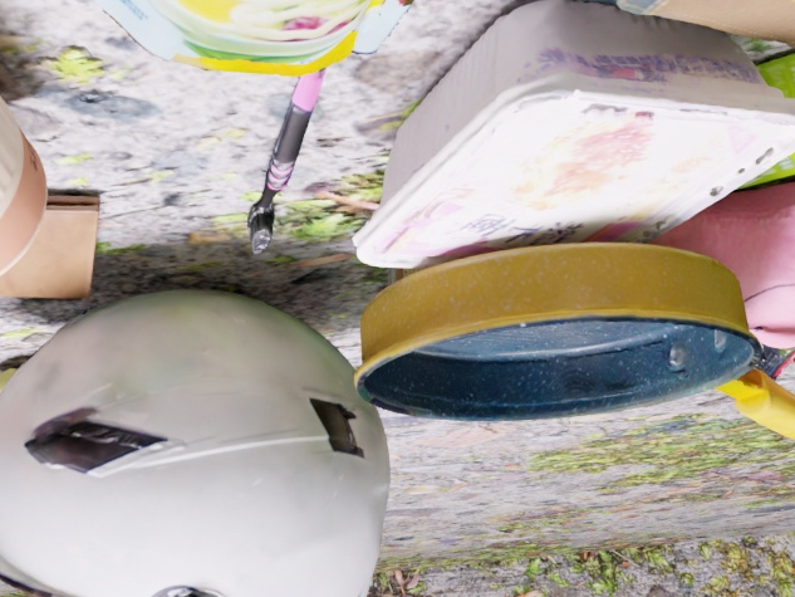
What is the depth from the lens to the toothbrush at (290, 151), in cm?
54.3
